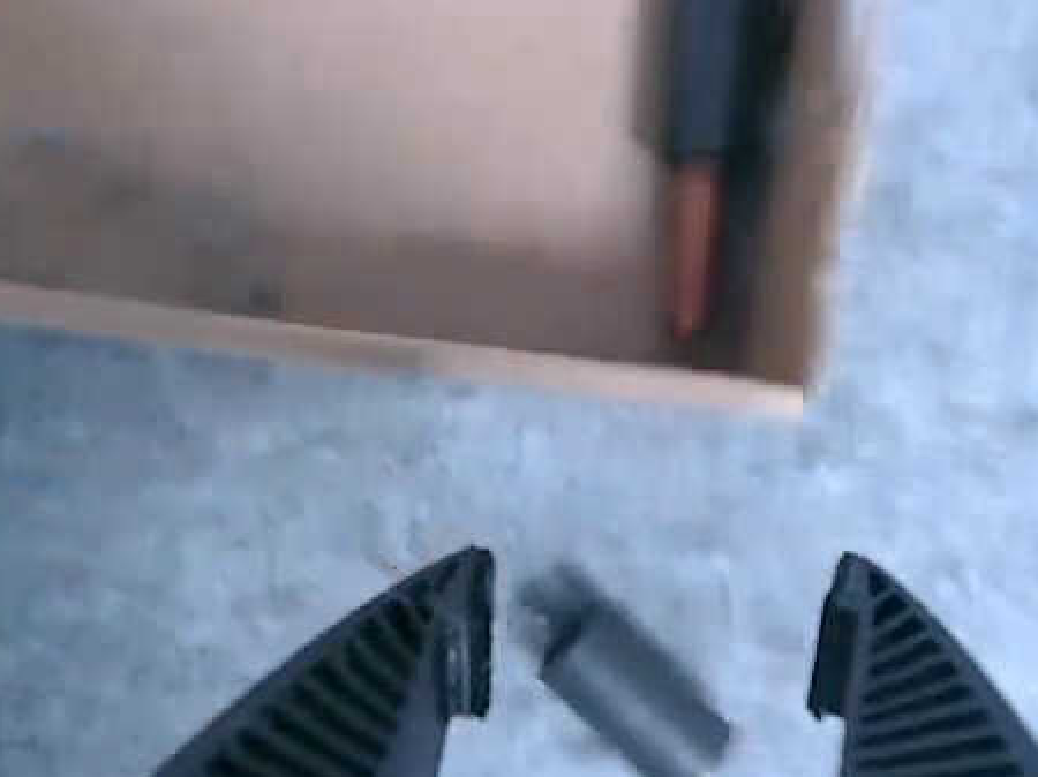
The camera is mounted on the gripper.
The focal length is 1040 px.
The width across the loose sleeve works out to 19 mm.
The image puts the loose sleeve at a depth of 176 mm.
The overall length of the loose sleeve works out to 46 mm.
